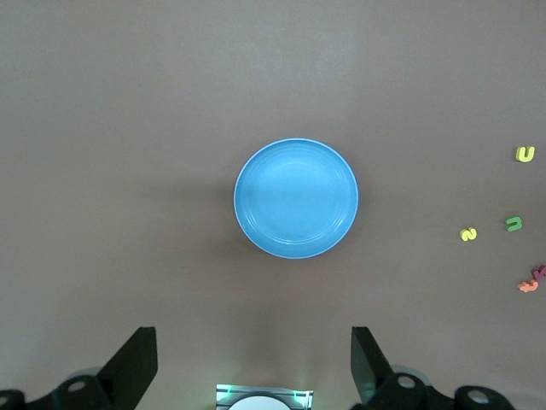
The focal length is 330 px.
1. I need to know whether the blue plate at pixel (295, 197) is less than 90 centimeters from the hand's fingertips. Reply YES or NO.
YES
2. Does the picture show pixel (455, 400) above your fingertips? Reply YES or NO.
NO
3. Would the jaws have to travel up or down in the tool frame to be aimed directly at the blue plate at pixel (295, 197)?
up
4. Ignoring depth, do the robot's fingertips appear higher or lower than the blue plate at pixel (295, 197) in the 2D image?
lower
